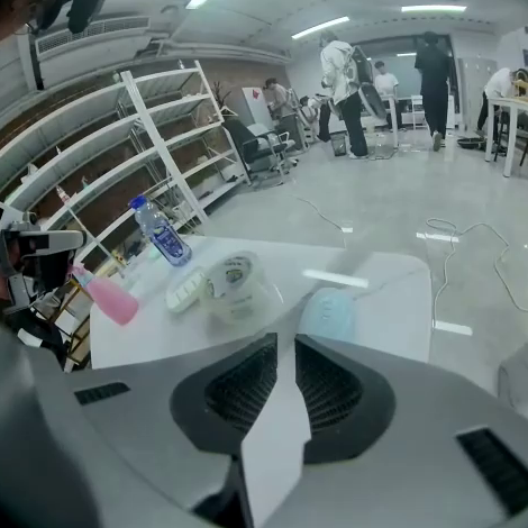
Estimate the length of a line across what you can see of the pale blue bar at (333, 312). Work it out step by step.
True size: about 5.8 cm
Endpoints: (304, 308), (354, 316)
Size in the image = sqrt((354 - 304)^2 + (316 - 308)^2) = 51 px
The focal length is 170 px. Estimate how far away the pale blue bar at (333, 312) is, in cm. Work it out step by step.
Depth = focal length * true size / size in the image = 170 * 5.8 / 51 = 19.3 cm
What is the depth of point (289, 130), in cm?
318.0
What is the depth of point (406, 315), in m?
0.163
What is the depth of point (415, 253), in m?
0.710
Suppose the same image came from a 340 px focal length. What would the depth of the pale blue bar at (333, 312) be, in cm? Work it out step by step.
Depth = focal length * true size / size in the image = 340 * 5.8 / 51 = 38.7 cm
